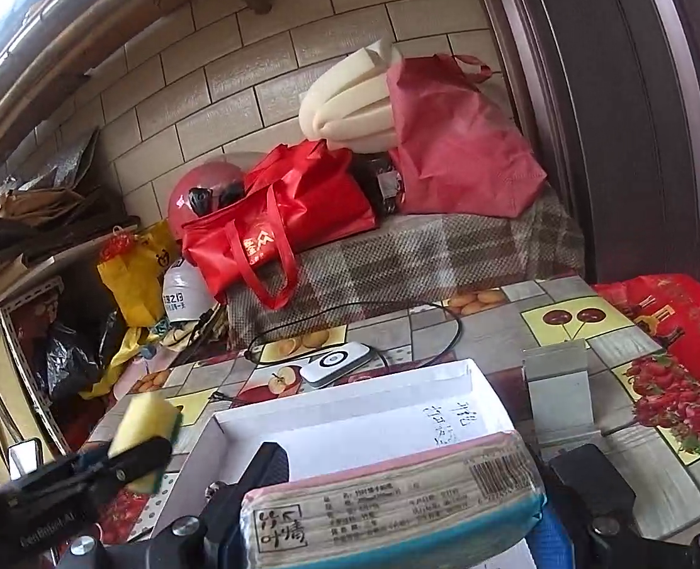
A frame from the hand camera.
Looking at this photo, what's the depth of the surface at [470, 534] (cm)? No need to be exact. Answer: 7 cm
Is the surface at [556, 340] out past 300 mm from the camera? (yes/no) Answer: yes
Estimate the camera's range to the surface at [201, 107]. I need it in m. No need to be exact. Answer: 1.02 m
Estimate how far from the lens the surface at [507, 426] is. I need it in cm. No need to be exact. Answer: 27 cm
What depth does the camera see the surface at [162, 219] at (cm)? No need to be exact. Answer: 113 cm
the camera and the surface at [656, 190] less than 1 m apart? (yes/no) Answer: yes
